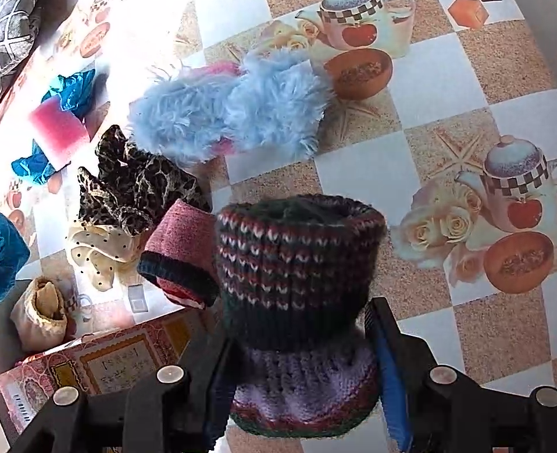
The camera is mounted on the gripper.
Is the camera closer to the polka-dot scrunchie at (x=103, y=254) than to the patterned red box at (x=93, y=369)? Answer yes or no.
no
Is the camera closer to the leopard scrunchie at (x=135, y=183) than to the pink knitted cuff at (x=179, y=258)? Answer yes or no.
no
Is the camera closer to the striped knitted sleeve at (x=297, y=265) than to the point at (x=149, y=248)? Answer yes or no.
yes
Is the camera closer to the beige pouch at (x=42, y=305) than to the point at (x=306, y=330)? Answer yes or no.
no
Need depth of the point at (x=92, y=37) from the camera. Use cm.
I'd estimate 32.7 cm.
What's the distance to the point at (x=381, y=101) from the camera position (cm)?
The depth is 23.1 cm.
